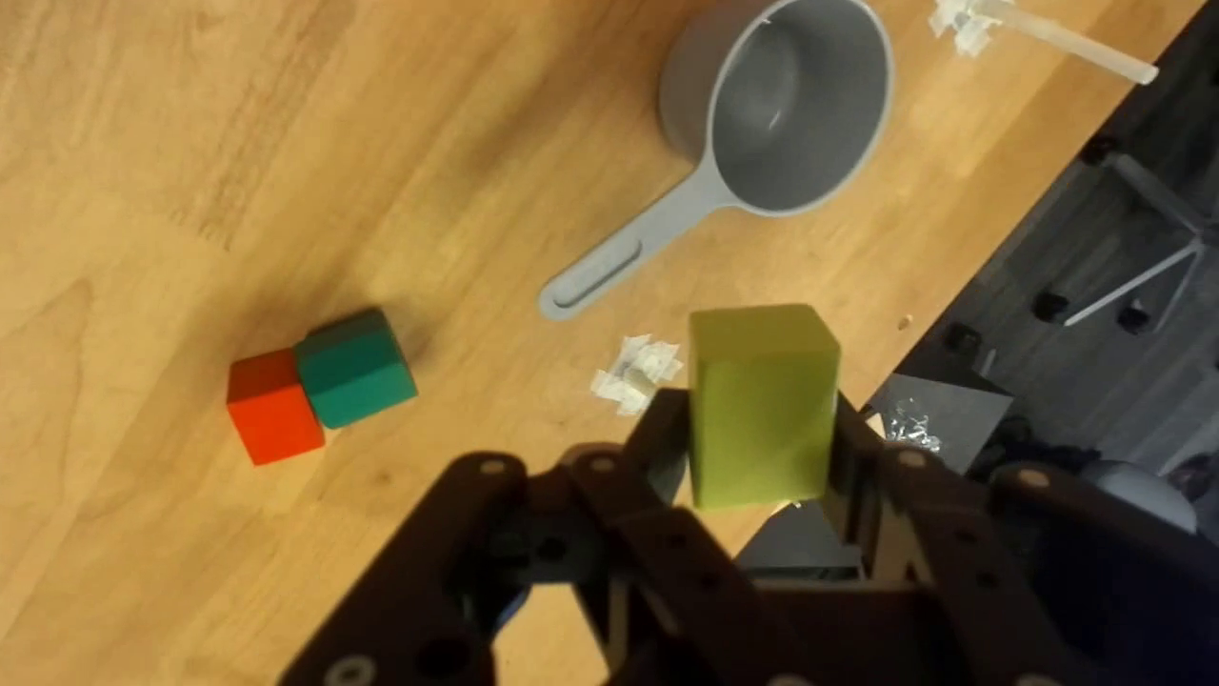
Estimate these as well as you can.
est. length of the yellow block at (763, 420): 4.2 centimetres
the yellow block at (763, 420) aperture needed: 2.9 centimetres
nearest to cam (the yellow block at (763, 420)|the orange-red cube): The yellow block
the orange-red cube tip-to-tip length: 4.4 centimetres
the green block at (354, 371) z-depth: 27.8 centimetres
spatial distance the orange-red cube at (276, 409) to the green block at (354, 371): 3.2 centimetres
